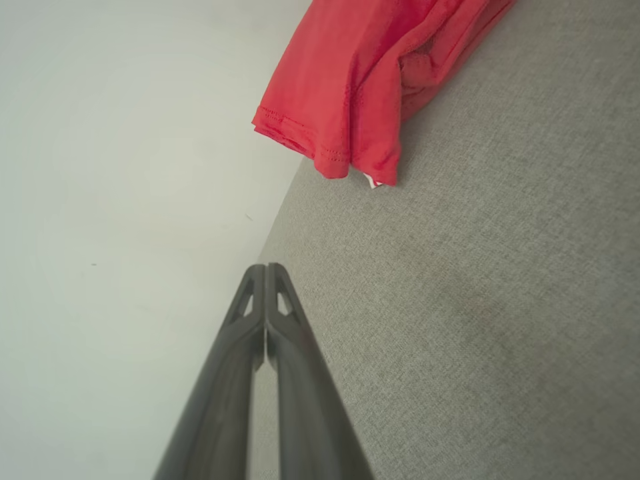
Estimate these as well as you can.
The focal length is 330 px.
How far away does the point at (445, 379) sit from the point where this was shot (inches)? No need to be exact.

6 inches.

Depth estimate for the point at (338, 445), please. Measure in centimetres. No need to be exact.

5 centimetres.

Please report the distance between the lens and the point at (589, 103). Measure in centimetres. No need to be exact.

15 centimetres.

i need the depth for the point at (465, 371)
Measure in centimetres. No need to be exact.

15 centimetres.

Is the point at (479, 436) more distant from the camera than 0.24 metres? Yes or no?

No.

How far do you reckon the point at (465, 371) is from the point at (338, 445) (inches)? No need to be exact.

5 inches.

